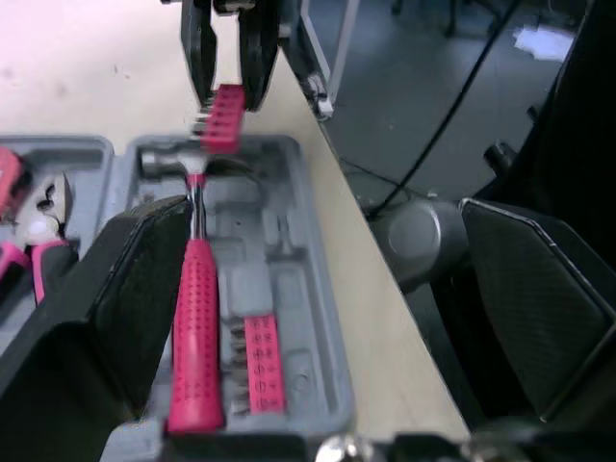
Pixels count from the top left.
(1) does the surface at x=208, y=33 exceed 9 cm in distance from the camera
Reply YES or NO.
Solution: YES
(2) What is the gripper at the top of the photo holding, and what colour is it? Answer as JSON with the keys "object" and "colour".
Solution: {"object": "bit holder", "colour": "pink"}
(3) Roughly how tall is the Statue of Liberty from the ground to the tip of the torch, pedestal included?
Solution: It is about 93 metres tall, including the pedestal.
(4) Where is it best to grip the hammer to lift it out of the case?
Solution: By its pink handle
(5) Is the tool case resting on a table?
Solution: Yes, the grey tool case is resting on a light-coloured table.
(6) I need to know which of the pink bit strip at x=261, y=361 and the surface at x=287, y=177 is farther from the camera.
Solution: The surface at x=287, y=177
